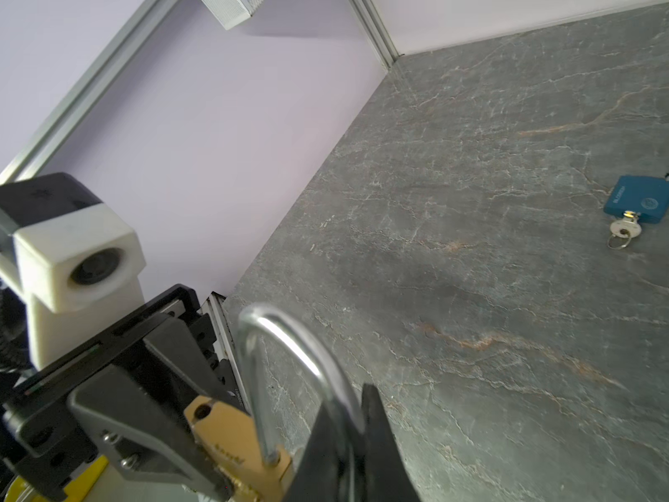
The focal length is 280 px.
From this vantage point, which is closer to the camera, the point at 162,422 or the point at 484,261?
the point at 162,422

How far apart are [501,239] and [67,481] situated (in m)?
0.38

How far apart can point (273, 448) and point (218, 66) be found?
64.1cm

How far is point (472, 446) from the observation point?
245 mm

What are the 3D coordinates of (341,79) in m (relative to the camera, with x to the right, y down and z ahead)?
(0.019, -0.401, 0.685)

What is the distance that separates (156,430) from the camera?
13.3 centimetres

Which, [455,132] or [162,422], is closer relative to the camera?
[162,422]

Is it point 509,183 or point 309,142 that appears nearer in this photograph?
point 509,183

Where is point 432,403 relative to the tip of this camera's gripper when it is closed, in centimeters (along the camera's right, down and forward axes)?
(9.5, 9.4, 18.6)

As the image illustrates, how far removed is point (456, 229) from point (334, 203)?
0.873ft

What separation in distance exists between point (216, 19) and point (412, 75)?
1.320 feet

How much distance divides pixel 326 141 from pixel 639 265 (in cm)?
63.1

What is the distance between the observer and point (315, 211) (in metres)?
0.59

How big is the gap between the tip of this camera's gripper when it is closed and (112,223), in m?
0.12

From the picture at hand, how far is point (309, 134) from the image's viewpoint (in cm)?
69.2

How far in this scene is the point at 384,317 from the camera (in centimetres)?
36.3

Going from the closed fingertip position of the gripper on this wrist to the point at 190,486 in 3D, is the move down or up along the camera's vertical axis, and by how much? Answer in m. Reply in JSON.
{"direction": "down", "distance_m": 0.058}

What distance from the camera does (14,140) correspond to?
1.532 feet

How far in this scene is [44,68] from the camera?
45.4cm

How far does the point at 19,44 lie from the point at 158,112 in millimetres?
179

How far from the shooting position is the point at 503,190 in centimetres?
33.3

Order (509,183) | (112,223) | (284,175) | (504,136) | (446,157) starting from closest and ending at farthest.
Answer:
(112,223), (509,183), (504,136), (446,157), (284,175)

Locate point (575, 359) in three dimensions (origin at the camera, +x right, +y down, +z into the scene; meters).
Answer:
(0.199, 0.083, 0.224)

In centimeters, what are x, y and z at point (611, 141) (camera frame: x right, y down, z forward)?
(29.1, -10.8, 27.6)

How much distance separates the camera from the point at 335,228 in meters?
0.52

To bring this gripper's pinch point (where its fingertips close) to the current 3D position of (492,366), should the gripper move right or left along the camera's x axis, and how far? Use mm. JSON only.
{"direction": "right", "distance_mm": 145}

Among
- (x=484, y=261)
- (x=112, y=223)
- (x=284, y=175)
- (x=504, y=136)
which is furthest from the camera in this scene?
(x=284, y=175)
